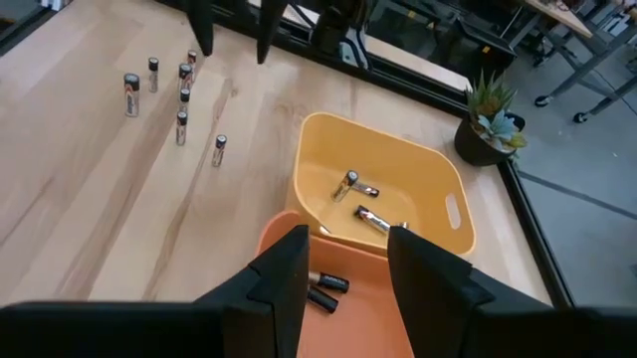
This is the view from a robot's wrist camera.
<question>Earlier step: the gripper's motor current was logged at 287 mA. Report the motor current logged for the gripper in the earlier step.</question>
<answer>287 mA</answer>
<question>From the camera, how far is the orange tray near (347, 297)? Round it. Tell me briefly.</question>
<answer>Approximately 13 in.</answer>
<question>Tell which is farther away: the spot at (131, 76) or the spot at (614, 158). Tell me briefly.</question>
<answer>The spot at (614, 158) is the farther one.</answer>
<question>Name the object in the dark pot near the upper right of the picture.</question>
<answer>a succulent plant</answer>
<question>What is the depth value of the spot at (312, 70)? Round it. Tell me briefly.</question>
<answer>Somewhere near 21 in.</answer>
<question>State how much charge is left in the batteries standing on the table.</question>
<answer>Can't tell from the photo</answer>
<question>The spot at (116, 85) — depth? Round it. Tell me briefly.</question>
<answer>Roughly 15 in.</answer>
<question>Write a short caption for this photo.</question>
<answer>Robot gripper sorting batteries into bins</answer>
